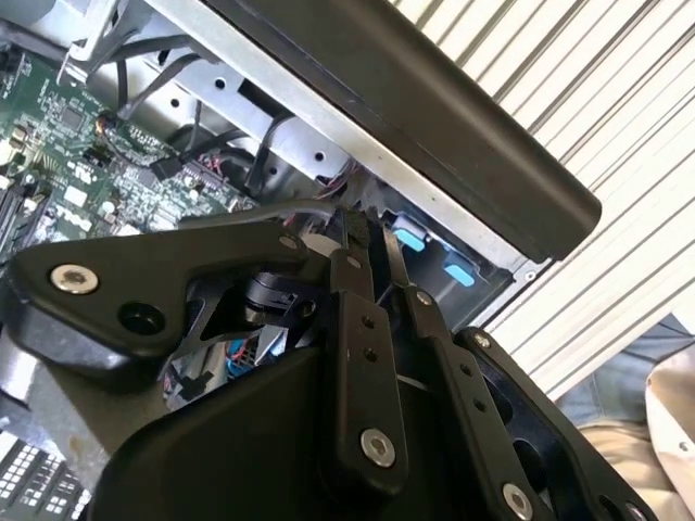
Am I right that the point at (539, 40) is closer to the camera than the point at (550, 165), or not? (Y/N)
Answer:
N
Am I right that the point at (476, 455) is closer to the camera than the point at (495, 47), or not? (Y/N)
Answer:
Y
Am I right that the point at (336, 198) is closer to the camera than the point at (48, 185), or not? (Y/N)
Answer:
Y
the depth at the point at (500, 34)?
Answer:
about 29.9 centimeters
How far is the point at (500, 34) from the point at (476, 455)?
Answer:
about 31.0 centimeters
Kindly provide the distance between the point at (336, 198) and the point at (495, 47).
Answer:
about 17.2 centimeters
